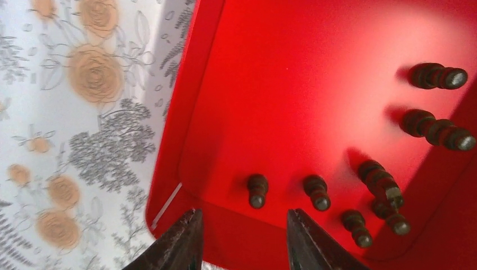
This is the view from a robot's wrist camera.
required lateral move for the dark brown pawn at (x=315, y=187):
Right.
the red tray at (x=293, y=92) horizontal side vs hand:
Right.
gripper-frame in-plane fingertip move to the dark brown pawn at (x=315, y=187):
4.8 cm right, 2.9 cm down.
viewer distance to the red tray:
15.7 cm.
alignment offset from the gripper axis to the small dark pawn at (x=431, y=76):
10.5 cm right, 4.4 cm up.
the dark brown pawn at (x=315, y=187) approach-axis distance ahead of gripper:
6.1 cm.
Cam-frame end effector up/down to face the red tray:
Up.
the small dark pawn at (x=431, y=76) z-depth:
13.5 cm.
